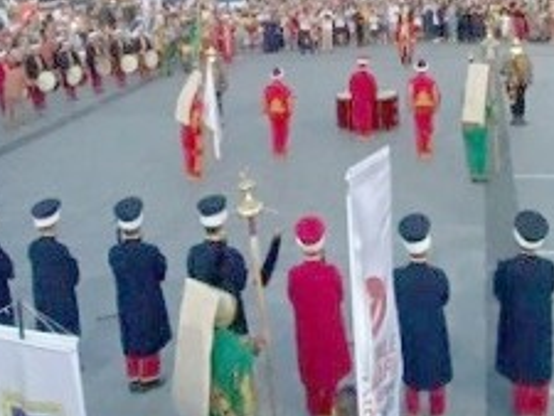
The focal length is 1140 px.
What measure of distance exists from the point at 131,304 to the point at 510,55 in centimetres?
1200

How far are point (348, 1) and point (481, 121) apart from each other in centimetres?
2182

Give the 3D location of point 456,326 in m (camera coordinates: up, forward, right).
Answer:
(-1.00, 9.63, 1.53)

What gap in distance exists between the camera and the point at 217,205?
7.83 m

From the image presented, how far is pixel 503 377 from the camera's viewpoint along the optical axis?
27.1 ft

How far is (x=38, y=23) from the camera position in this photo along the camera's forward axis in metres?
29.7

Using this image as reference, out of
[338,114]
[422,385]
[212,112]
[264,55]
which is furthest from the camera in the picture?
[264,55]

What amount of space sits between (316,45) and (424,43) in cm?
326

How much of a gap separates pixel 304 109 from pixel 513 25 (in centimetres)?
1111

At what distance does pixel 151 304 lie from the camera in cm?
841

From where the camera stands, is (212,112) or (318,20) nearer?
(212,112)

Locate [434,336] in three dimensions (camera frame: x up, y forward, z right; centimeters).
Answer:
(-83, 743, 103)

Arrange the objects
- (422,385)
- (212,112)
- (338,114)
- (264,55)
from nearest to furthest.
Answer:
1. (422,385)
2. (212,112)
3. (338,114)
4. (264,55)

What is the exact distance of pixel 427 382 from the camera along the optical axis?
7.57 m

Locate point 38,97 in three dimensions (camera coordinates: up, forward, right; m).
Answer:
(2.19, 22.55, -4.68)

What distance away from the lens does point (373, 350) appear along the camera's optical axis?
16.9 feet

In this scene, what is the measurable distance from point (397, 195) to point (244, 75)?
45.3 feet

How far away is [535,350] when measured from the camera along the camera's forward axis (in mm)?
7520

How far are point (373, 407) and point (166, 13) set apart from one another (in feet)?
92.7

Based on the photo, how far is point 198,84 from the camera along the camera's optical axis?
49.7 ft

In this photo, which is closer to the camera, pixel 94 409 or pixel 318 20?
pixel 94 409

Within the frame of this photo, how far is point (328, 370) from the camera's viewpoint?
7.77 m
